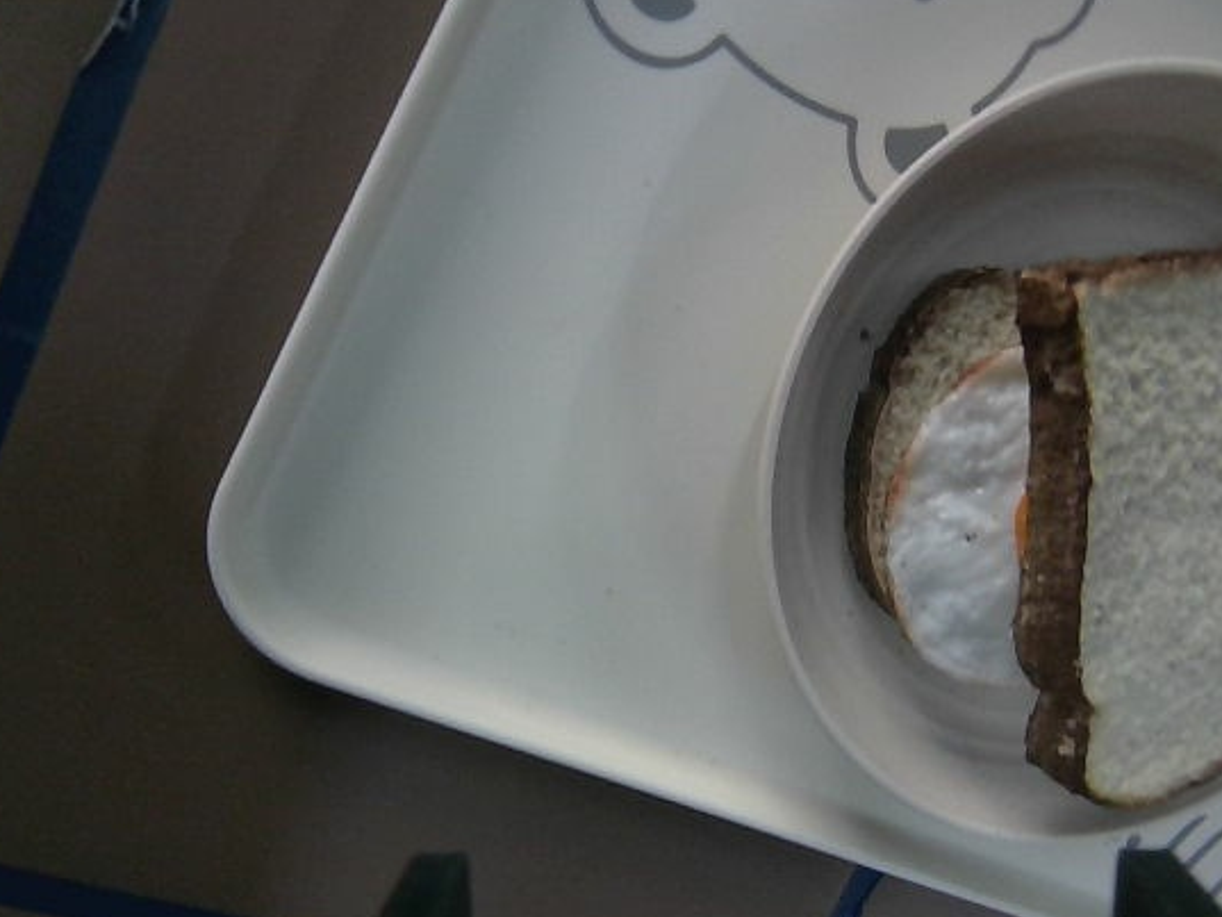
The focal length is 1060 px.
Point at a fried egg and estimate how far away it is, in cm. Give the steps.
Pixel: (954, 506)
Edges: (955, 676), (958, 383)
Apparent size = √((958 − 955)² + (676 − 383)²) = 293 px
Real size ≈ 7.3 cm
Distance from the camera = focal length × real size ÷ apparent size = 1060 × 7.3 ÷ 293 = 26.4 cm
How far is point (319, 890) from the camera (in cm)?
25.1
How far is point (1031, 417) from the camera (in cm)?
21.8
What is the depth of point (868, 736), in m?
0.268
